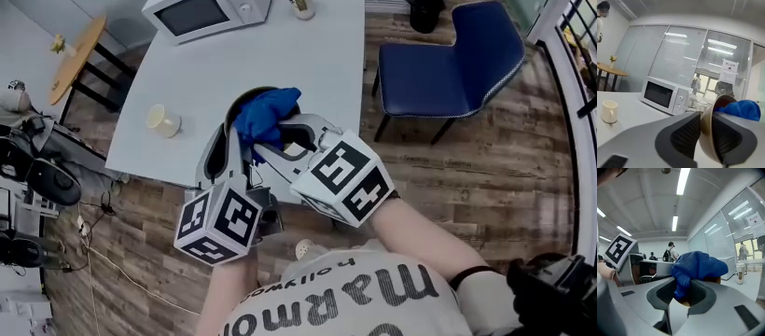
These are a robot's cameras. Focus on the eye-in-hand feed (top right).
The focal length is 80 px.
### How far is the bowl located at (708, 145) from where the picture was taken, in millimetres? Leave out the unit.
91

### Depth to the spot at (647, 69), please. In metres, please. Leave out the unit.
1.902

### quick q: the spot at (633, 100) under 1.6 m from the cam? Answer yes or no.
Yes.

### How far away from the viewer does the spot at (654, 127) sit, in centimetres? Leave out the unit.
7.0

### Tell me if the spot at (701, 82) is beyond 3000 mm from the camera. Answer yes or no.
No.

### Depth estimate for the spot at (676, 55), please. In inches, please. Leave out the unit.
66.1

